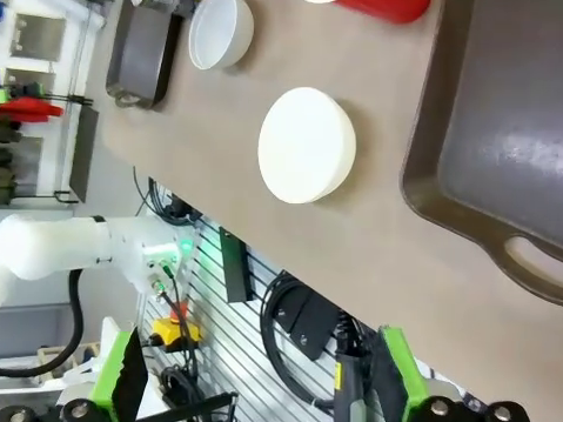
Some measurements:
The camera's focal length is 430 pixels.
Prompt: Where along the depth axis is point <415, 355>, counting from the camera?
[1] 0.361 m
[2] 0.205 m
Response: 1

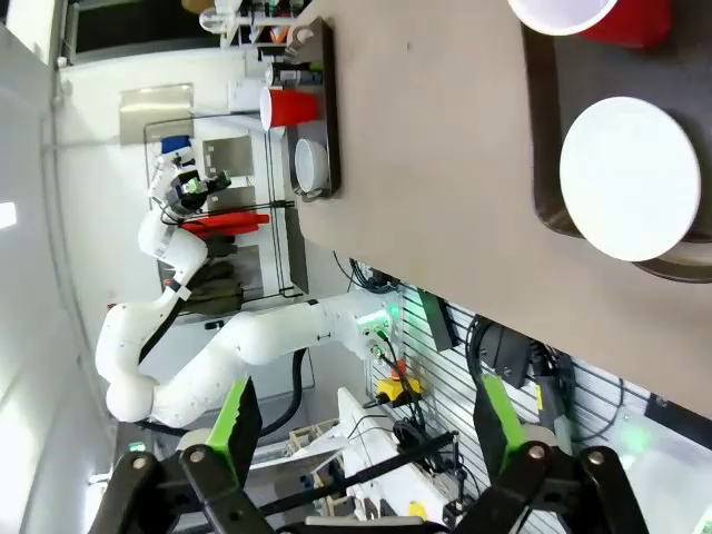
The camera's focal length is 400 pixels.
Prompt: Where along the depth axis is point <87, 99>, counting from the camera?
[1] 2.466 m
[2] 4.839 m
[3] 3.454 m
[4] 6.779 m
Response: 1

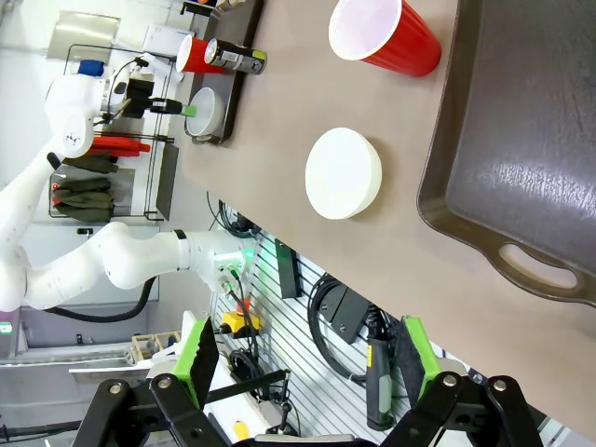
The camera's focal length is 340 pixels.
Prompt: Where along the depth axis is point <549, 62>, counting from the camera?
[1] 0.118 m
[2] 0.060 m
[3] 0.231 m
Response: 3

